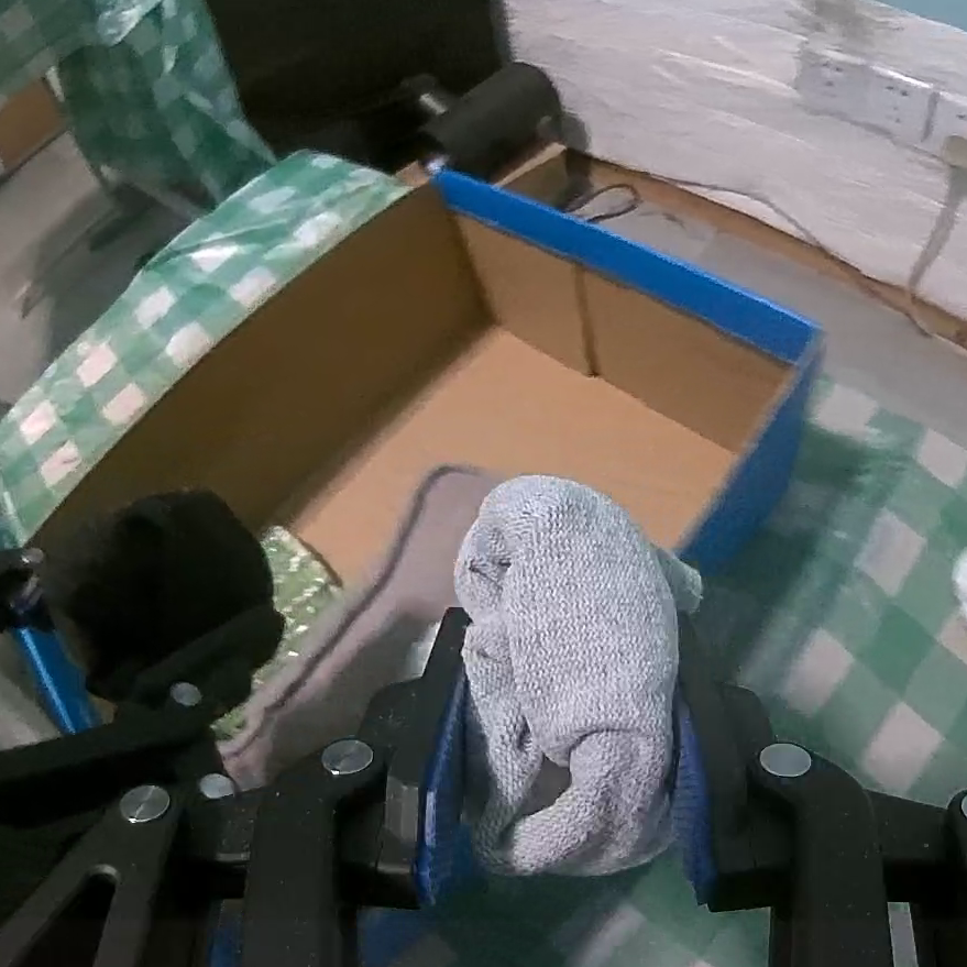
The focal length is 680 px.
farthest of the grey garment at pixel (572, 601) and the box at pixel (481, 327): the box
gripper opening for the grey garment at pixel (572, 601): 31 mm
